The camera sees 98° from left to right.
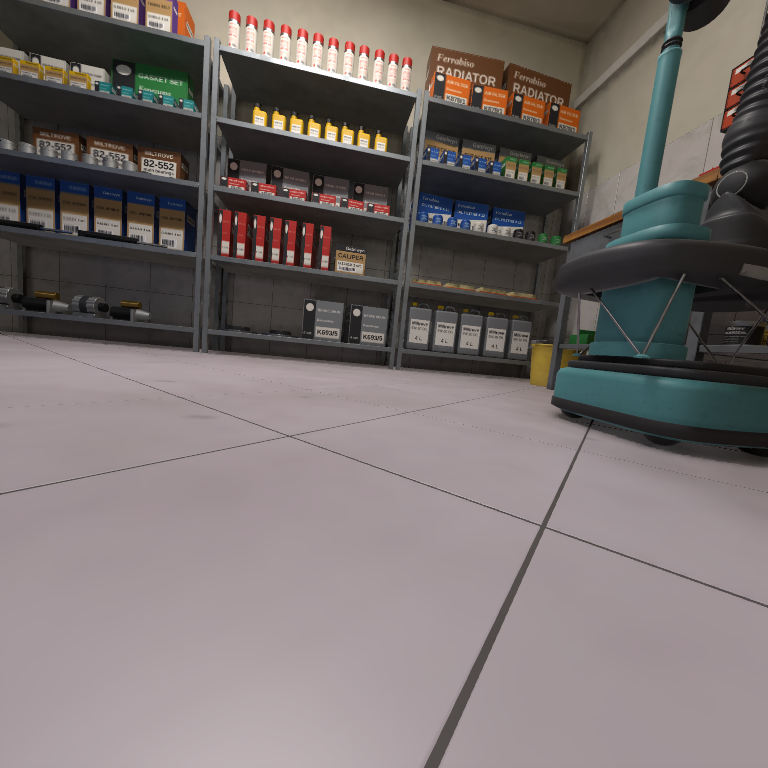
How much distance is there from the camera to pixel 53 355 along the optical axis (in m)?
1.178

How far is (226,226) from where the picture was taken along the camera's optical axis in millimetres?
2033

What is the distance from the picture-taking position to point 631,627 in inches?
7.47

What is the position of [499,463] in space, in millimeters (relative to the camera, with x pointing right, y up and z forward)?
(162, -111, 464)

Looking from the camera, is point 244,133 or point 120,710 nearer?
point 120,710

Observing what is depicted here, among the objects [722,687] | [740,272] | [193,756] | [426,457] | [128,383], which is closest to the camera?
[193,756]

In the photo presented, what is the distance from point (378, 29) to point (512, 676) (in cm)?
347.9

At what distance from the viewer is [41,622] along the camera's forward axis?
156 millimetres

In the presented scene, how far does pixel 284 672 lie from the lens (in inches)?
5.69

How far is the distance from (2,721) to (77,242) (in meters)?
2.608

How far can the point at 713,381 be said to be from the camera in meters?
0.632

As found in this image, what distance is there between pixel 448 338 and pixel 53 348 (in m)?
2.107

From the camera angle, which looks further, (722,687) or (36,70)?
(36,70)

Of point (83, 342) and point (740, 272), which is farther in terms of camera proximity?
point (83, 342)

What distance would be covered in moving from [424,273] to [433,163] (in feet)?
2.418

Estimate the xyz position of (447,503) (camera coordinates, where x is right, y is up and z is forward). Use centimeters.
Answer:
(6.2, -11.7, 32.4)

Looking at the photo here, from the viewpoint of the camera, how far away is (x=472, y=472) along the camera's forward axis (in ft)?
1.369

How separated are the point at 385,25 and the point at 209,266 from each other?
2.177 m

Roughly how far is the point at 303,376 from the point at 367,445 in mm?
884

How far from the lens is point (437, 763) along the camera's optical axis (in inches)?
4.67

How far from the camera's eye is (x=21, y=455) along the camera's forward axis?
1.100ft

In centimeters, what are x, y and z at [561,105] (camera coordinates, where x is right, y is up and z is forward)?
(122.9, 192.9, 229.5)

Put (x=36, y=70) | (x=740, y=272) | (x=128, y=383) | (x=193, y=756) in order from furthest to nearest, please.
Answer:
1. (x=36, y=70)
2. (x=128, y=383)
3. (x=740, y=272)
4. (x=193, y=756)
